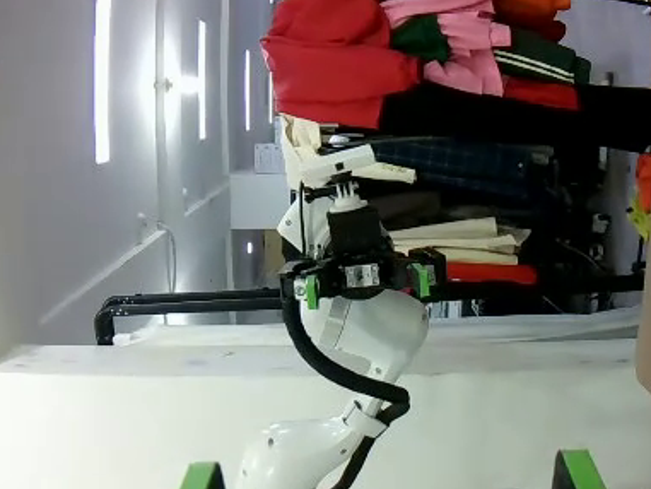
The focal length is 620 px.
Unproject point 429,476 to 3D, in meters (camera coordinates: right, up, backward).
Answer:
(0.338, -0.765, -1.939)

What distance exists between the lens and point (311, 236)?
65.1 centimetres

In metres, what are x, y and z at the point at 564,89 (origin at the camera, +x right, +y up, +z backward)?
(0.695, 0.467, -1.706)

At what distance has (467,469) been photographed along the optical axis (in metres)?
1.94

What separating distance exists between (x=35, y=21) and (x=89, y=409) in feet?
5.07

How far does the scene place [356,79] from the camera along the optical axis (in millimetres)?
1684

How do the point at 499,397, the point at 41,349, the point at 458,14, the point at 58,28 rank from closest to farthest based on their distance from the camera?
the point at 458,14 → the point at 499,397 → the point at 41,349 → the point at 58,28

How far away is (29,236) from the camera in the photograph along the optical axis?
2.31m

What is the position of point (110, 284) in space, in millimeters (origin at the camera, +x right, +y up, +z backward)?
(-1128, -195, -3119)

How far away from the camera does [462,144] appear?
1.77 m

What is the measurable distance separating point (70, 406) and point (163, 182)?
2.29 meters

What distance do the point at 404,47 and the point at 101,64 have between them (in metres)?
1.90

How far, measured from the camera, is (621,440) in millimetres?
1900

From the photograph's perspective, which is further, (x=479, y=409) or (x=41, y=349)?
(x=41, y=349)

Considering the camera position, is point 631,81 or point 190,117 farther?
point 190,117

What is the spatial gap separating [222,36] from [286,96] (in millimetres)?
3956

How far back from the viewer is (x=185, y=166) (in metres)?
4.50

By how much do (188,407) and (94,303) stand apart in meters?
1.29

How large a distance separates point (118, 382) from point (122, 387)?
0.02 metres

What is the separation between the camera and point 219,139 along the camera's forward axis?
544.3 centimetres

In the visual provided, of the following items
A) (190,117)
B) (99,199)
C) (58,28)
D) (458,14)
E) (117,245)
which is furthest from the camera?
(190,117)

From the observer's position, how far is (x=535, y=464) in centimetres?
193.0
